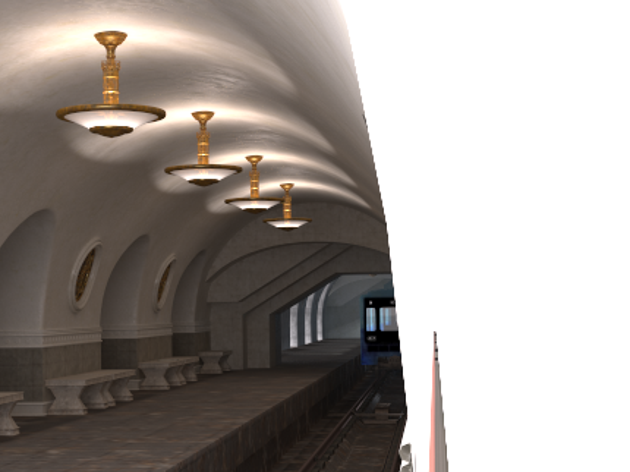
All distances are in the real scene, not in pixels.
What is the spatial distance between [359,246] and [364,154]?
20505 mm

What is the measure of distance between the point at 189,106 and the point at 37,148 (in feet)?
6.73

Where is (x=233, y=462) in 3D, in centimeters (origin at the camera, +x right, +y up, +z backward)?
(-100, -276, -1587)

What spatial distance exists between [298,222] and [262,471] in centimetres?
741

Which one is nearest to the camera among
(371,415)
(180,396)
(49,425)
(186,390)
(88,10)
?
(88,10)

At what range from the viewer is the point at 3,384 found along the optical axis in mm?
18611

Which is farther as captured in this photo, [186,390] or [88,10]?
[186,390]

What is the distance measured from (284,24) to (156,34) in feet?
13.2

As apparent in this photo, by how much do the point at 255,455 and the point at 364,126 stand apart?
1111cm

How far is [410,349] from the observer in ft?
8.25

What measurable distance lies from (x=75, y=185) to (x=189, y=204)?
6726 millimetres

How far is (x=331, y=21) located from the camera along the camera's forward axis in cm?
474

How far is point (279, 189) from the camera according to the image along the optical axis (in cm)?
2732

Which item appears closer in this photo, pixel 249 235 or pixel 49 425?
pixel 49 425

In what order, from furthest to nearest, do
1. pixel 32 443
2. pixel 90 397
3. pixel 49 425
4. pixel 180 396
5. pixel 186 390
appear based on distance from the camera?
pixel 186 390
pixel 180 396
pixel 90 397
pixel 49 425
pixel 32 443

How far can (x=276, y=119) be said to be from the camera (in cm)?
1644

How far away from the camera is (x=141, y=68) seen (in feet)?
44.4

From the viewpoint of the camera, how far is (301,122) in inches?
612

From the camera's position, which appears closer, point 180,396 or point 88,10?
point 88,10

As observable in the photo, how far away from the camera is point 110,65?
1181 centimetres

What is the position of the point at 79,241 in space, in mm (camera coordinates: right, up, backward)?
(-3551, -78, -19476)

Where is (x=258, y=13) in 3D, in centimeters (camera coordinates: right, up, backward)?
(-38, 149, -869)

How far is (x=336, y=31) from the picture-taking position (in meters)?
4.86
